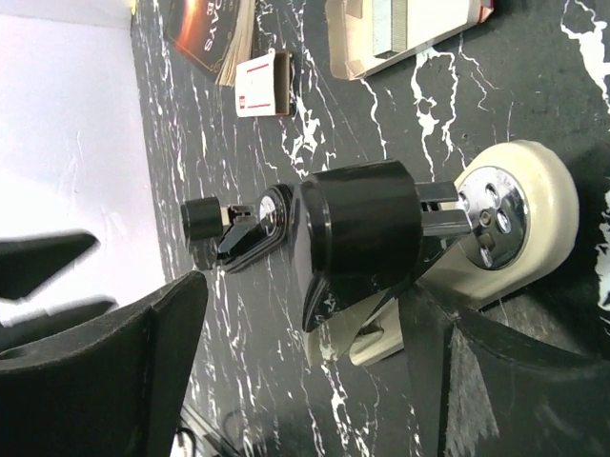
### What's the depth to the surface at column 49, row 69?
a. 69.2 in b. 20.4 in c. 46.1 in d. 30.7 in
d.

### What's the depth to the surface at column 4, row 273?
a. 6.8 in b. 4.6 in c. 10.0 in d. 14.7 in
c.

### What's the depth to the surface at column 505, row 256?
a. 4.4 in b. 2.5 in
a.

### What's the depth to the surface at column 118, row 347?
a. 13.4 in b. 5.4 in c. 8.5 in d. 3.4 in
d.

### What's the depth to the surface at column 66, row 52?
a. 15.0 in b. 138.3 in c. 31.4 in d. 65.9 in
c.

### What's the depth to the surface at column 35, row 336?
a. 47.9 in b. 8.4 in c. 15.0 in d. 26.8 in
b.

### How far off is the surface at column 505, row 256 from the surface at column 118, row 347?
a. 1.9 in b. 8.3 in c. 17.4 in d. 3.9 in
d.

